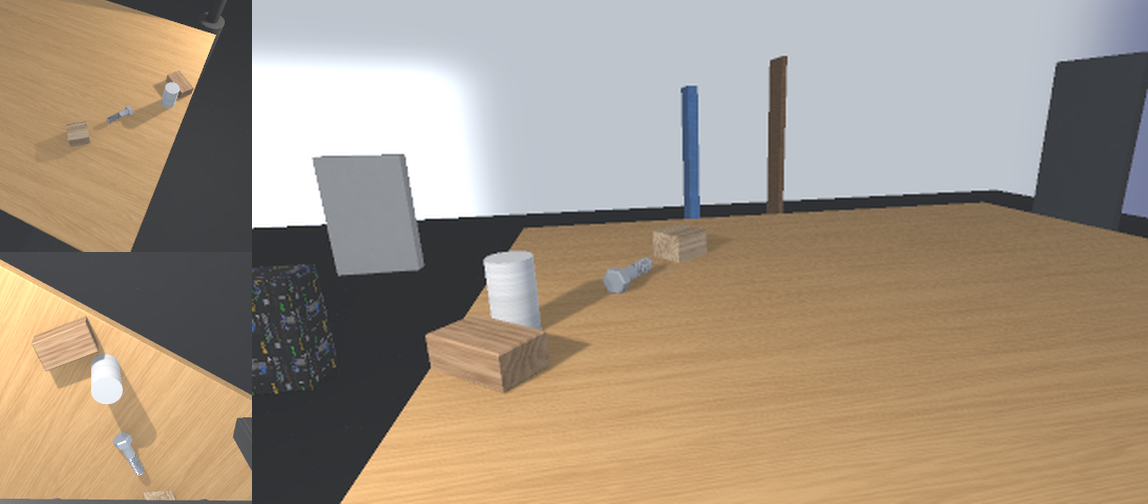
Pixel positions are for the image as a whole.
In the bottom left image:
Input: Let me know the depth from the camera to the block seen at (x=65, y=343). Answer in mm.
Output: 470 mm
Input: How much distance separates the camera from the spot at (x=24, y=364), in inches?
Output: 20.1 in
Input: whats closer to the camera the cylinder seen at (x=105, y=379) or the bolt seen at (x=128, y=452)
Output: the cylinder
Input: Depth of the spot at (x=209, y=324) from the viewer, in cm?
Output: 128.9 cm
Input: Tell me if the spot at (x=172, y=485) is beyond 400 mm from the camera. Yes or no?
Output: yes
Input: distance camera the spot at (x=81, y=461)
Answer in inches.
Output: 23.5 in
